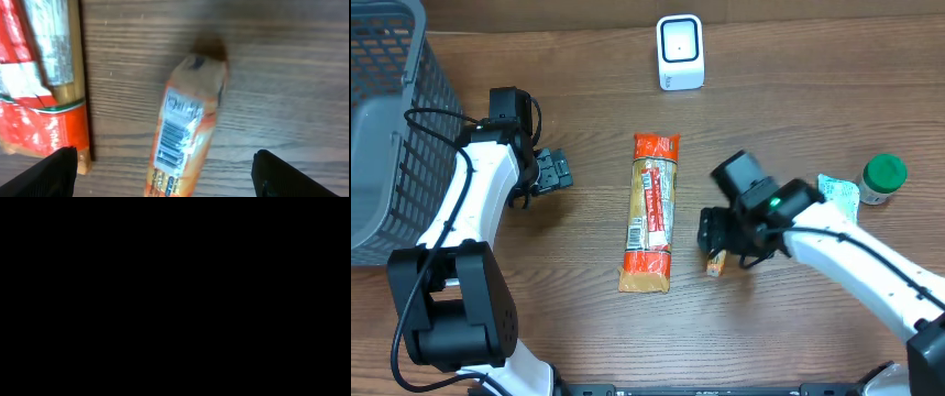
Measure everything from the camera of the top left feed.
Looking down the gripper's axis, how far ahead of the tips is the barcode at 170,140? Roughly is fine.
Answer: Around 0.02 meters forward.
